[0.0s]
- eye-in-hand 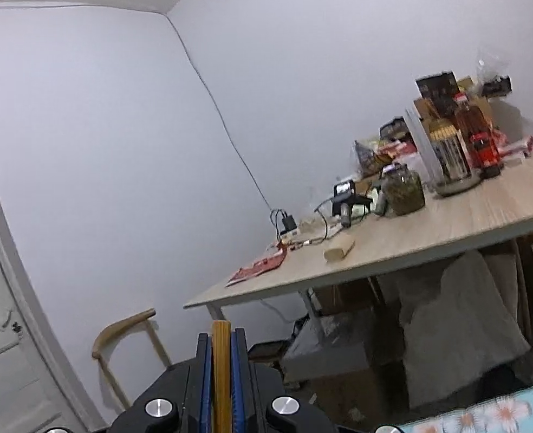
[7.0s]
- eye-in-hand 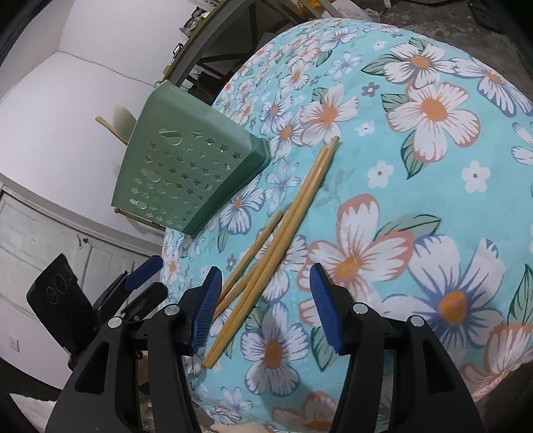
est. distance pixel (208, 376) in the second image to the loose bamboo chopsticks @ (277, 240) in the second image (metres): 0.16
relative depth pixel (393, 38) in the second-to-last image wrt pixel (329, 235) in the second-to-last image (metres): 0.52
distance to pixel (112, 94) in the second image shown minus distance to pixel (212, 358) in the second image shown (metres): 1.20
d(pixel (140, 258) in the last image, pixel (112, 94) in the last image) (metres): 1.69
